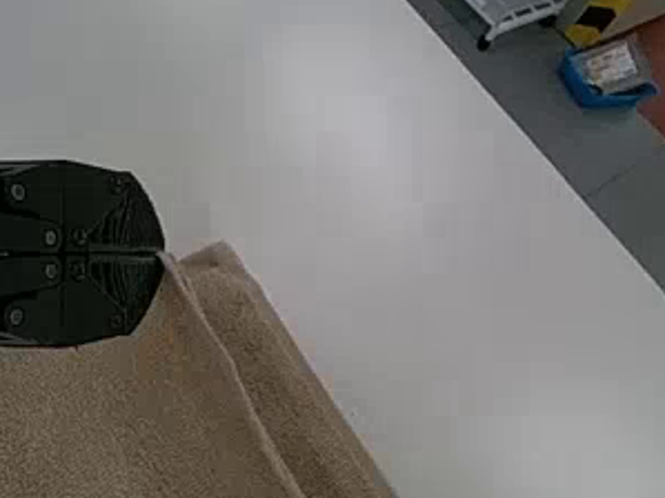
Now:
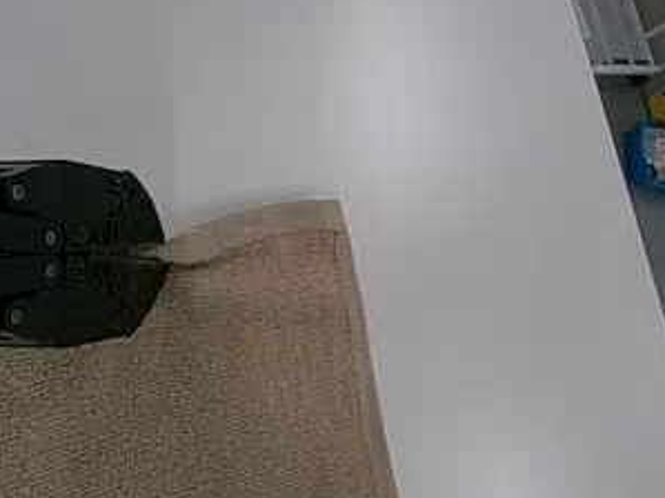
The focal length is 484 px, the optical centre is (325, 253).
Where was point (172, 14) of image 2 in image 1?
[29, 31]
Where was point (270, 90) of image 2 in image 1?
[113, 55]
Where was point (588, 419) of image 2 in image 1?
[461, 205]
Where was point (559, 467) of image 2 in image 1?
[444, 244]
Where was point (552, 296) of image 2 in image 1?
[396, 128]
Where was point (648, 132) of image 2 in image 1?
[576, 59]
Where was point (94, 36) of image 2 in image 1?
out of view
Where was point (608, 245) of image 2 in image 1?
[437, 83]
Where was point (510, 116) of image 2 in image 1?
[317, 21]
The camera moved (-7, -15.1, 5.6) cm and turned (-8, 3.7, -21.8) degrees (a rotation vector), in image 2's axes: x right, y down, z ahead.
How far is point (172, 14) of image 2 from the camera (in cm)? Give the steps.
In image 1: (29, 31)
Lens distortion: small
With the camera's turn undone = (29, 31) rotated by (8, -3.7, 21.8) degrees = (87, -184)
Parallax in y = -184 - 14 = -198 px
Pixels from centre = -184 - 253 = -437 px
Depth = (focal length · move down - pixels from centre · move ahead) / parallax = (484 · (-15.1) - (-437) · 5.6) / (-198) = (-7308.4 - (-2447.2)) / (-198) = -4861.2 / (-198) = 24.6 cm
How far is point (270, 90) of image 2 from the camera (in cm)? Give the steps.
In image 1: (113, 55)
Lens distortion: small
With the camera's turn undone = (113, 55) rotated by (8, -3.7, 21.8) degrees = (169, -115)
Parallax in y = -115 - 90 = -205 px
Pixels from centre = -115 - 253 = -368 px
Depth = (focal length · move down - pixels from centre · move ahead) / parallax = (484 · (-15.1) - (-368) · 5.6) / (-205) = (-7308.4 - (-2060.8)) / (-205) = -5247.6 / (-205) = 25.6 cm
